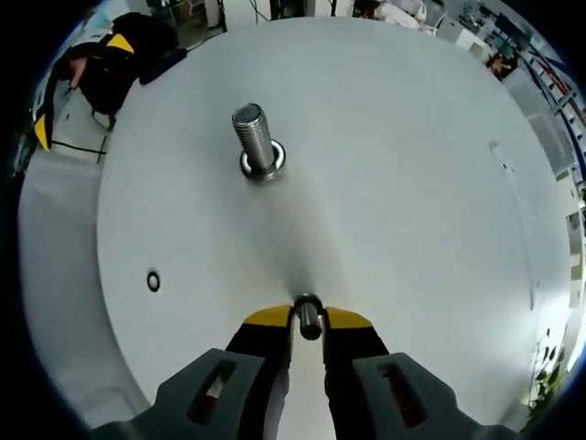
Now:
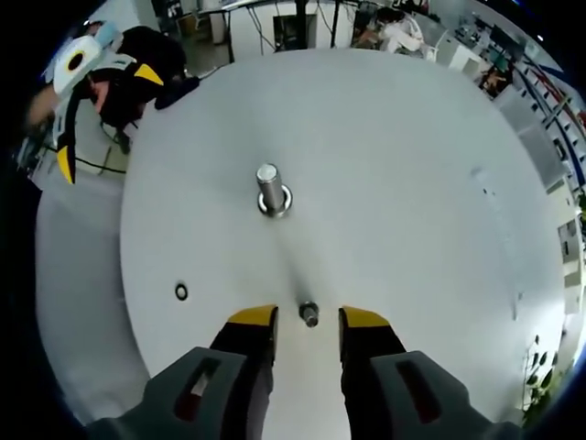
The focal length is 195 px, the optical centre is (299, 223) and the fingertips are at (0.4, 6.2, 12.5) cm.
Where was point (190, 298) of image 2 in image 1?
[163, 289]
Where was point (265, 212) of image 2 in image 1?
[250, 174]
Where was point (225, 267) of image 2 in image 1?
[202, 248]
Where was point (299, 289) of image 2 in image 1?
[295, 273]
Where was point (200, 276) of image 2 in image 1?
[177, 263]
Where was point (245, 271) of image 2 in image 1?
[226, 252]
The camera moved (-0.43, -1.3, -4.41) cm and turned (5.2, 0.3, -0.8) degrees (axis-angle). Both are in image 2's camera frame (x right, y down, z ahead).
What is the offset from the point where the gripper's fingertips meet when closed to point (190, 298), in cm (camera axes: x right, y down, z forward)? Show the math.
Same point in image 1: (163, 289)
Lens distortion: too large to triangulate
Depth by eye ~ 17.3 cm
Right of the camera ~ -11.6 cm
Down from the camera ~ 8.0 cm
From the fingertips = (right, down, depth) - fingertips = (-11.6, 8.0, 17.3) - (0.4, 6.2, 12.5) = (-12.0, 1.8, 4.8) cm
Between the fingers? no
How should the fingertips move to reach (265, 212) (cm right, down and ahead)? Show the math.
Same point in image 1: (250, 174)
Lens distortion: small
Corrected for the turn = (250, 174) rotated by (-5.2, -0.3, 0.8) degrees = (250, 192)
Disparity in y = 192 - 212 = -20 px
Pixels from centre = 192 - 223 = -31 px
Depth = (focal length * move down - pixels from centre * move ahead) / disparity = (195 * (-1.3) - (-31) * (-4.41)) / (-20) = (-253.5 - 136.71) / (-20) = -390.21 / (-20) = 19.5 cm
Right of the camera = (x - centre x) * depth / focal length = (265 - 299) * 19.5 / 195 = -3.4 cm
Down from the camera = (y - centre y) * depth / focal length = (212 - 223) * 19.5 / 195 = -1.1 cm
From the fingertips = (right, down, depth) - fingertips = (-3.4, -1.1, 19.5) - (0.4, 6.2, 12.5) = (-3.8, -7.3, 7.0) cm
Between the fingers? no
